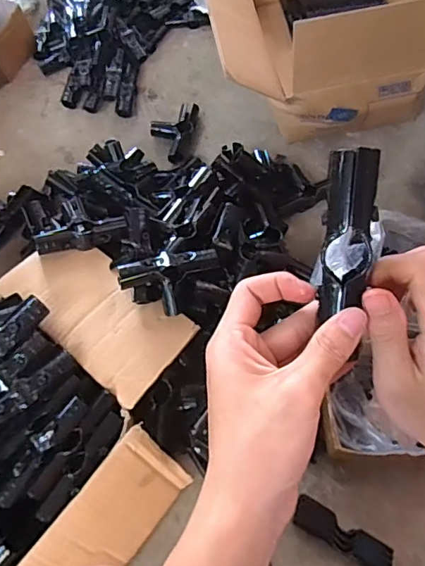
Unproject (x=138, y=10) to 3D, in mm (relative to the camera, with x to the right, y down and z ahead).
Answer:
(-168, -612, 1072)

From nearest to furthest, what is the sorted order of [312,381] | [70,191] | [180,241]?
[312,381] → [180,241] → [70,191]

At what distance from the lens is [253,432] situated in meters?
0.27

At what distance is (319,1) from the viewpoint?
1000 millimetres

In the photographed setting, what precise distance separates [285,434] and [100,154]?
71.5cm

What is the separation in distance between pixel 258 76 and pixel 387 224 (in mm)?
333

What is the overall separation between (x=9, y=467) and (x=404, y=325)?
507 millimetres

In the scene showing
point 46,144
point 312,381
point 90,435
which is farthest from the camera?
point 46,144

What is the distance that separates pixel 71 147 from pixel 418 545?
0.89 metres

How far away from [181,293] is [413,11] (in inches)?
24.62

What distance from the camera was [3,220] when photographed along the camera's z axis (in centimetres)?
88.7

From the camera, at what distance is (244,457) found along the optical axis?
0.27 m

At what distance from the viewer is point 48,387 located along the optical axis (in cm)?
64.0

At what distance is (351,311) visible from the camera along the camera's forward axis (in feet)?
0.95

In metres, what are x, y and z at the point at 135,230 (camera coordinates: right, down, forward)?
(-0.106, -0.075, 0.700)

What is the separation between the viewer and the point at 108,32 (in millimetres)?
1028

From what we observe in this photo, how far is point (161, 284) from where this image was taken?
2.214ft

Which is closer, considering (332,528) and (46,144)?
(332,528)

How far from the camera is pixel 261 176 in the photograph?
0.85m

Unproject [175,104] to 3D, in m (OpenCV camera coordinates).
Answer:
(-0.079, -0.378, 1.024)

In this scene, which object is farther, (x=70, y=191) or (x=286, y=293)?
(x=70, y=191)

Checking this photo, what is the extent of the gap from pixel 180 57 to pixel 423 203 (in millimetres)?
618

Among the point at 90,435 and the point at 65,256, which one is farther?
the point at 65,256
